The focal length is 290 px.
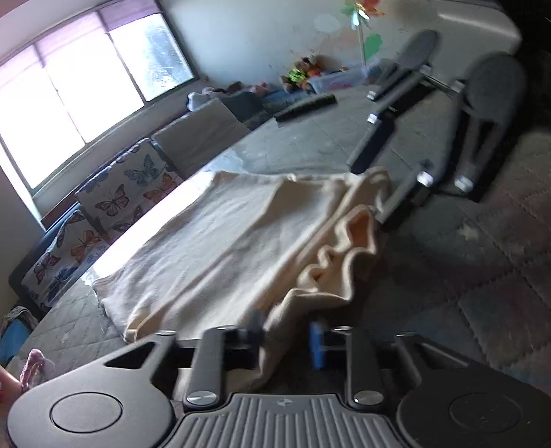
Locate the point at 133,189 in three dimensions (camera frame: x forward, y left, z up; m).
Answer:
(1.604, 0.874, 0.222)

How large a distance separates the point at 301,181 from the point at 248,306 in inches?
6.08

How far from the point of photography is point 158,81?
252.2 centimetres

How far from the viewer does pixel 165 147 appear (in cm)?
177.6

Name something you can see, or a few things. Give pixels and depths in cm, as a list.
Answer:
- dark quilted table (514, 269): 13.0 cm
- black remote (307, 106): 67.4 cm
- cream garment (242, 242): 27.1 cm

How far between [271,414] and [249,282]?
6.73 inches

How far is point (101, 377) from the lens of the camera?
5.6 cm

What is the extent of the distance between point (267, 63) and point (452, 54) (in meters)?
1.495

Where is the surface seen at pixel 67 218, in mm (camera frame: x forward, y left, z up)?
(1411, 1268, 62)

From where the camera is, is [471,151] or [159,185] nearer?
[471,151]

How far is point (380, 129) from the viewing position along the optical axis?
0.213 m

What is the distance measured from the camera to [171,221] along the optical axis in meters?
0.419

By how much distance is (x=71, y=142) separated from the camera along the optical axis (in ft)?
6.771

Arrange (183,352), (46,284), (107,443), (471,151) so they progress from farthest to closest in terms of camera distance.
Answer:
(46,284) > (471,151) > (183,352) > (107,443)

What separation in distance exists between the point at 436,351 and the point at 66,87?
120.16 inches

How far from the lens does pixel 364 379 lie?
0.211 feet

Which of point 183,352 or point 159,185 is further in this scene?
point 159,185

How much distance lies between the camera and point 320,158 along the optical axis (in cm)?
39.0
